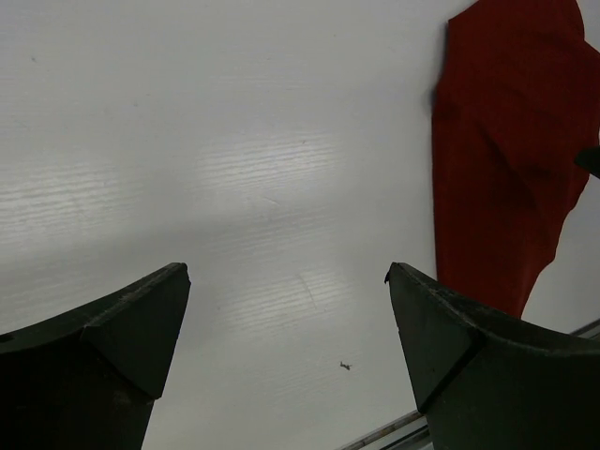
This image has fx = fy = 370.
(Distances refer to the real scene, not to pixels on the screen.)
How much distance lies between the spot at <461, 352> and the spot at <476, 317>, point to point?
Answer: Approx. 0.009 metres.
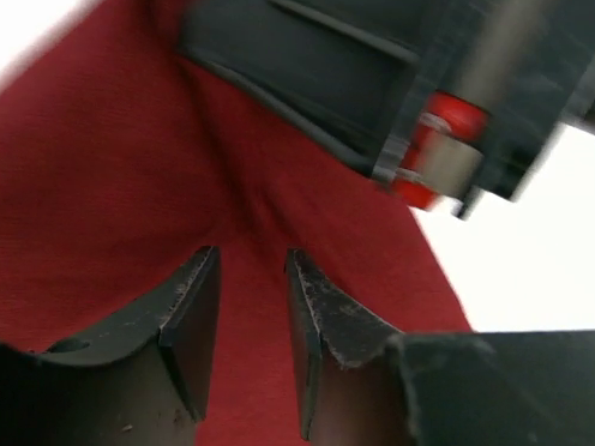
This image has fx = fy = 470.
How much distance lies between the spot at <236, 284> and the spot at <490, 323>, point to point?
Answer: Approx. 0.191 metres.
